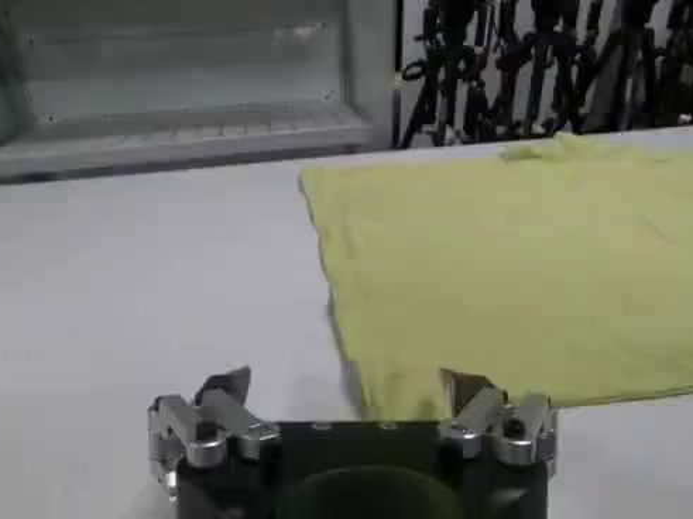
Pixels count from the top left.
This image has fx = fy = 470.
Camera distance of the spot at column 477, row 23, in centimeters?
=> 108.5 centimeters
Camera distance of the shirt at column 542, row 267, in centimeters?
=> 36.3 centimeters
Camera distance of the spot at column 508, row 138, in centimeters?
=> 132.5 centimeters
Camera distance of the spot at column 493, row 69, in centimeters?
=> 125.6 centimeters
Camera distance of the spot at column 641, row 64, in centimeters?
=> 136.4 centimeters
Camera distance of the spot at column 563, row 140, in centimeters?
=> 69.0 centimeters
